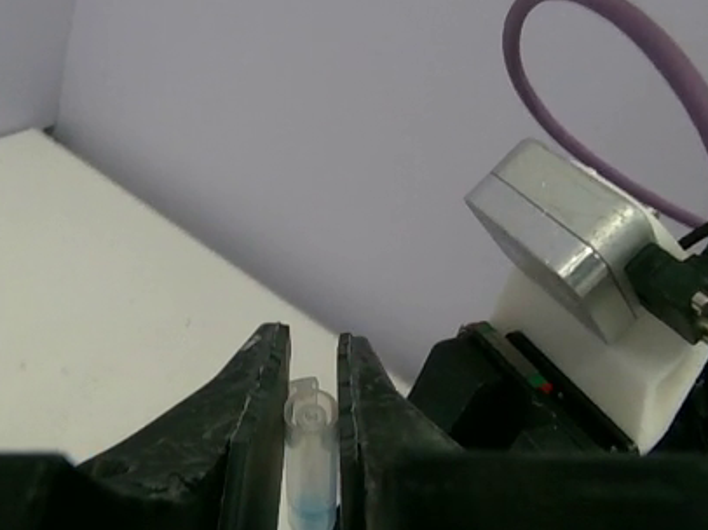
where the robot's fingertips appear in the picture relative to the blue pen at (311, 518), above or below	above
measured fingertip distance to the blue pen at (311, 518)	3.9 cm
